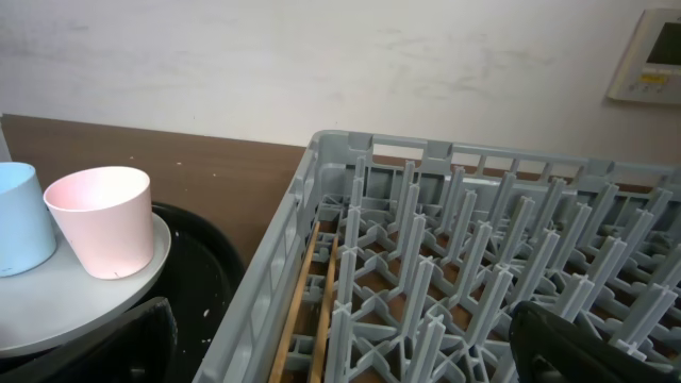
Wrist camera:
Input: Which is horizontally closer to the left edge of the image, the wooden stick near <282, 350> or the light-blue cup near <27, 234>?
(A) the wooden stick (B) the light-blue cup
Output: (B)
Input: Reading the image line by line, starting at the top like a page of text, which of the wooden stick near <282, 350> or the pink cup near <114, 239> comes later?
(A) the wooden stick (B) the pink cup
Output: (A)
Input: Supposing the image were spun a quarter turn four times, would the pink cup near <114, 239> lie to the right or left of the wooden stick near <282, 350>?
(A) left (B) right
Output: (A)
Input: Which side edge of the image, left or right, would the pink cup near <114, 239> reach first if pushed sideways along the shortest route out?
(A) left (B) right
Output: (A)
Input: Would shoving the light-blue cup near <27, 234> leftward bring it closer to the middle of the picture?
(A) yes (B) no
Output: (B)
